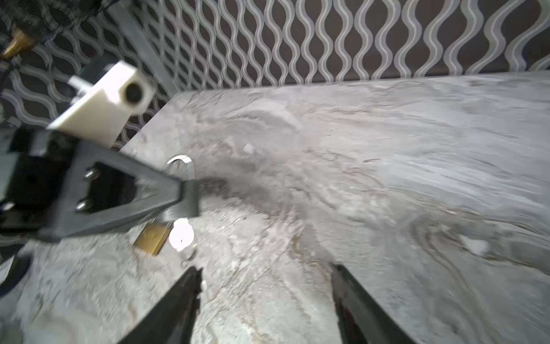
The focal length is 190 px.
Input: What's the camera depth reading for the lock at (152,238)?
[A] 64.2 cm [B] 33.7 cm
Output: [B]
Input: How much distance separates the camera from the point at (301,178)?
[A] 75.6 cm [B] 21.9 cm [C] 50.0 cm [D] 33.1 cm
Output: [D]
Input: Depth to the point at (364,109), please.
[A] 132.7 cm [B] 87.7 cm [C] 38.3 cm [D] 58.0 cm
Output: [C]
Input: Judging from the image, how far is the point at (364,109) from the lock at (152,238)?
[A] 70.5 cm [B] 45.8 cm [C] 29.8 cm
Output: [B]
Input: Report the depth value at the point at (45,309).
[A] 22.9 cm [B] 33.4 cm
Output: [B]
Input: Which object has the greater depth, the point at (69,302) or the point at (298,315)?
[A] the point at (298,315) [B] the point at (69,302)
Output: [B]
Input: Is the point at (211,330) more in the foreground than the point at (130,48)?
[A] Yes [B] No
Output: [A]
